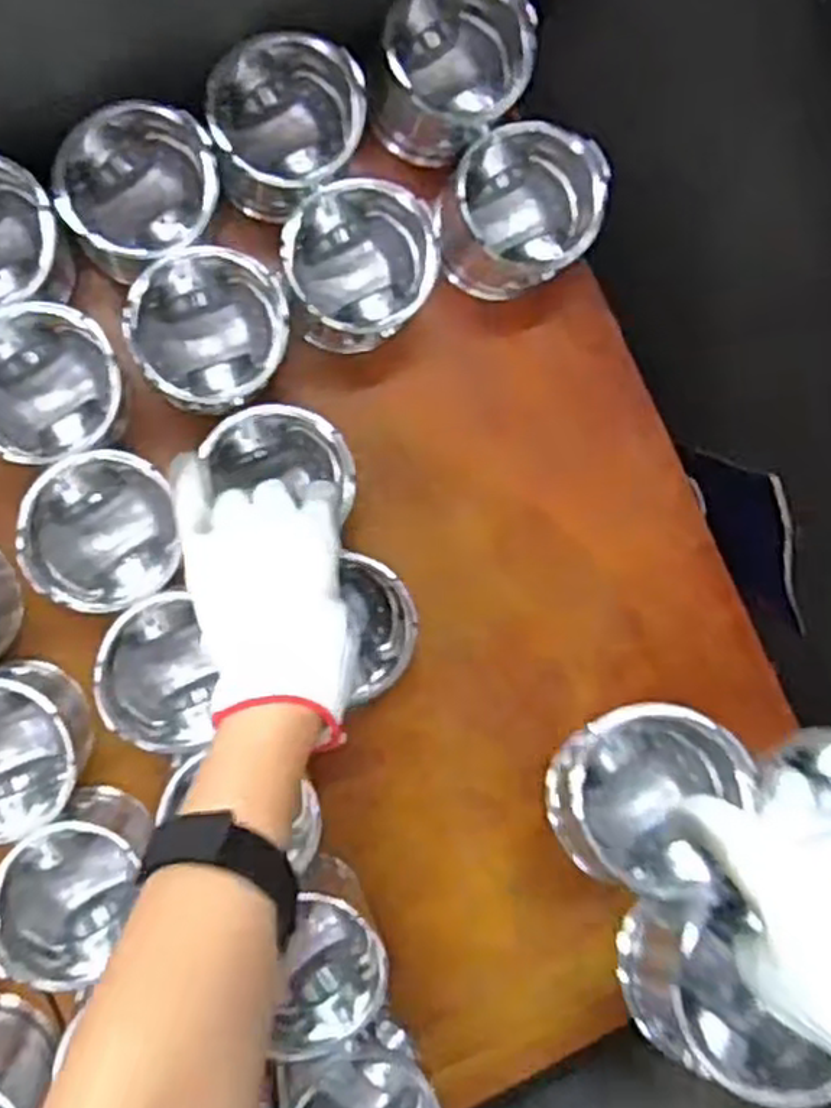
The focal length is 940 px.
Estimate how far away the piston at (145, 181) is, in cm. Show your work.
Endpoints: (66, 225), (208, 136)
Physical size ~ 10.1 cm
Size in the image = sqrt((208 - 66)**2 + (225 - 136)**2) = 168 px
Depth = focal length * physical size / size in the image = 940 * 10.1 / 168 = 56.5 cm
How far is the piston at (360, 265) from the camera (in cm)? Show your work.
Endpoints: (360, 177), (360, 353)
Physical size ~ 11.0 cm
Size in the image = 353 - 177 = 176 px
Depth = focal length * physical size / size in the image = 940 * 11.0 / 176 = 58.8 cm
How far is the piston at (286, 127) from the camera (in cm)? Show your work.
Endpoints: (282, 32), (282, 224)
Physical size ~ 11.8 cm
Size in the image = 224 - 32 = 192 px
Depth = focal length * physical size / size in the image = 940 * 11.8 / 192 = 57.8 cm
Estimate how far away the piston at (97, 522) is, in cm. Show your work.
Endpoints: (98, 449), (98, 615)
Physical size ~ 9.9 cm
Size in the image = 615 - 449 = 166 px
Depth = focal length * physical size / size in the image = 940 * 9.9 / 166 = 56.1 cm
